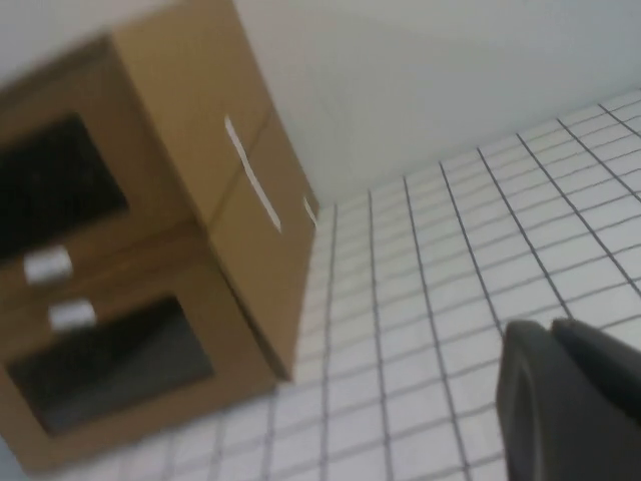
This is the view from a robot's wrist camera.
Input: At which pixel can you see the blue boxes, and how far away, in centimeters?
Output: I can't spot any blue boxes.
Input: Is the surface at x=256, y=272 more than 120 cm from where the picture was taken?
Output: nope
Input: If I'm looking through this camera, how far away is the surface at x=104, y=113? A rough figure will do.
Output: 41 cm
